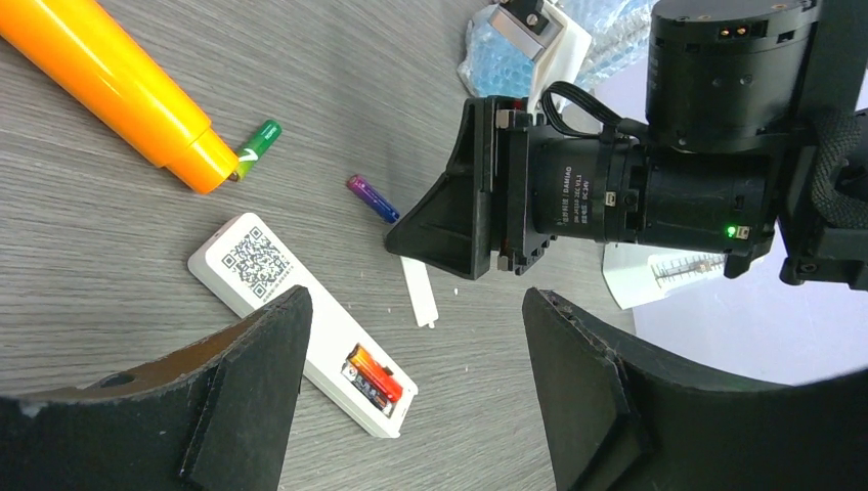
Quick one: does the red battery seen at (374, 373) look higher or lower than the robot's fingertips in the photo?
lower
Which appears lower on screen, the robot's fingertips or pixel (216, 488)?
pixel (216, 488)
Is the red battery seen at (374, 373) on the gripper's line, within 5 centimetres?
no
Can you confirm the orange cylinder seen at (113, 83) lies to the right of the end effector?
no
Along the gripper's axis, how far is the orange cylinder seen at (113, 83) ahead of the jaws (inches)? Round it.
3 inches
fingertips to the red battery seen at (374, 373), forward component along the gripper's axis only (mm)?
25 millimetres
